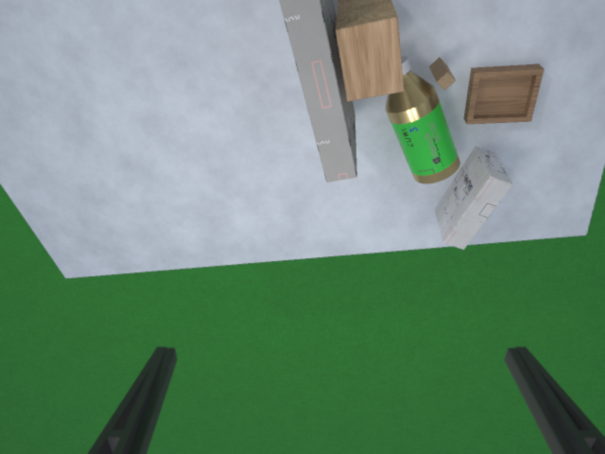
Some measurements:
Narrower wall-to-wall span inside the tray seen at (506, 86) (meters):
0.06 m
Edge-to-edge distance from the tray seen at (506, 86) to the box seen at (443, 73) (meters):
0.03 m
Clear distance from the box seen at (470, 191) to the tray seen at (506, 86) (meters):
0.04 m
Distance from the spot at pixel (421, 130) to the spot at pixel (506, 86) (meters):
0.13 m
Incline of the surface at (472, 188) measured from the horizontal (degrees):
90 deg
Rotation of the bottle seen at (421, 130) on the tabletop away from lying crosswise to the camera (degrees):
63 deg
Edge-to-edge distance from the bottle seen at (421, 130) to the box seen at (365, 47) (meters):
0.01 m
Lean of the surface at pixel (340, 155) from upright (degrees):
90 deg
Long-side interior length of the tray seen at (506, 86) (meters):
0.07 m
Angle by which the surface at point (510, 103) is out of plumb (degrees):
90 deg
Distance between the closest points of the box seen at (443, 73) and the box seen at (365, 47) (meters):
0.06 m
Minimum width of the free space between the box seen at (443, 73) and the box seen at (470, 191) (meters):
0.13 m
